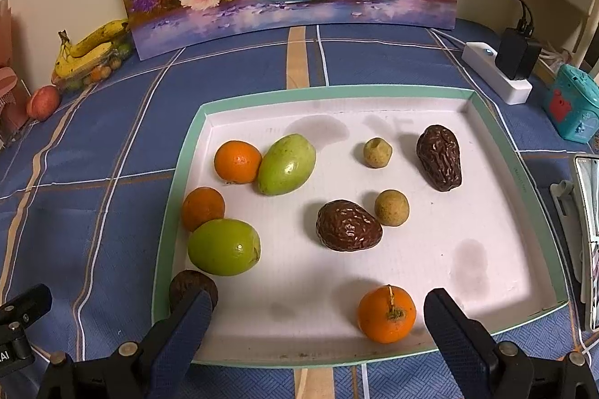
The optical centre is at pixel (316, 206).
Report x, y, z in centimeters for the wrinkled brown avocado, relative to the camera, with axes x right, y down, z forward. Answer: (2.1, 0.8, 17.4)
